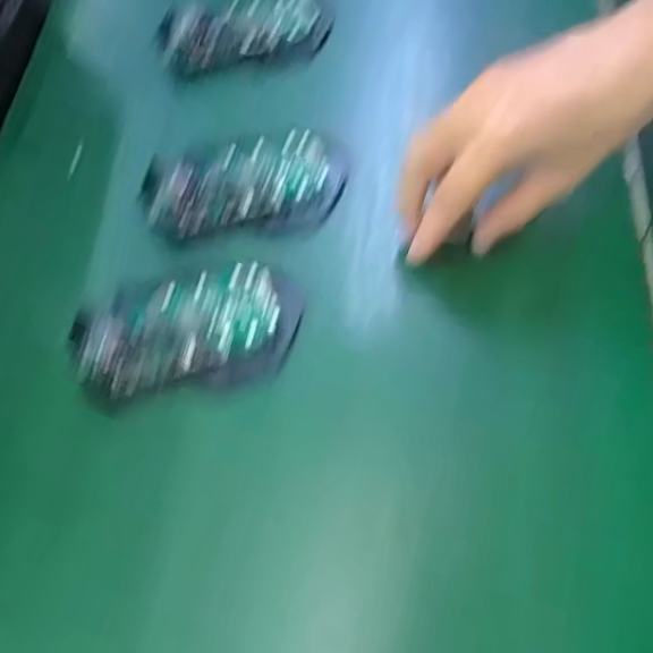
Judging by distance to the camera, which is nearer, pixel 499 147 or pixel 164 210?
pixel 499 147

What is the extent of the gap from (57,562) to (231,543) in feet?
0.424

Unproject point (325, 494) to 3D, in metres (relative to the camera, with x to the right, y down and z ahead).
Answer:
(0.000, 0.132, 0.540)

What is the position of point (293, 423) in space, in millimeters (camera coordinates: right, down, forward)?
(-26, 76, 538)

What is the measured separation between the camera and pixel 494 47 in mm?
998

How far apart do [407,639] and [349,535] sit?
8.7cm

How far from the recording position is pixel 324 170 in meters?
0.405

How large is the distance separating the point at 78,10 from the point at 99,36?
3.1cm

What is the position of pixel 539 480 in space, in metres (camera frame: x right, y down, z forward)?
(0.158, 0.114, 0.512)

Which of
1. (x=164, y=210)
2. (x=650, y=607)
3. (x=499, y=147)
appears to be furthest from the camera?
(x=650, y=607)

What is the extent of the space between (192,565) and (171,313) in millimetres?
256

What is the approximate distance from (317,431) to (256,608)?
0.142 m

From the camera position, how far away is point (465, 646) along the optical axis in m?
0.511

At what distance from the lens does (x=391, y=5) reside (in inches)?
34.19

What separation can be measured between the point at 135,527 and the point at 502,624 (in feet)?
0.944

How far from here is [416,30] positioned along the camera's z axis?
92.6cm

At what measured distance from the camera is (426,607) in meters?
0.521

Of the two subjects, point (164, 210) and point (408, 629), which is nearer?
point (164, 210)

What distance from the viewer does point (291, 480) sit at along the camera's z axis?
543 millimetres

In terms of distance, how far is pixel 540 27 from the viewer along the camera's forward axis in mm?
962

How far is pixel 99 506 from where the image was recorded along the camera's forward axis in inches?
20.95

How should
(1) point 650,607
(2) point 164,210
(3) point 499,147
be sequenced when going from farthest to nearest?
(1) point 650,607, (2) point 164,210, (3) point 499,147

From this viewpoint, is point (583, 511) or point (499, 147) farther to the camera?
point (583, 511)
